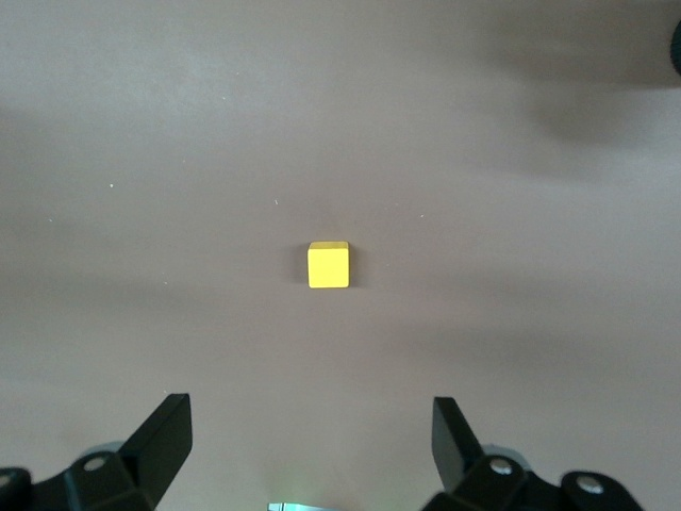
gripper advance needed to reach the block located at (x=328, y=265) (cm) ... 34.7
gripper-frame up/down to the block located at (x=328, y=265) (cm; count down as positive) ... -0.9
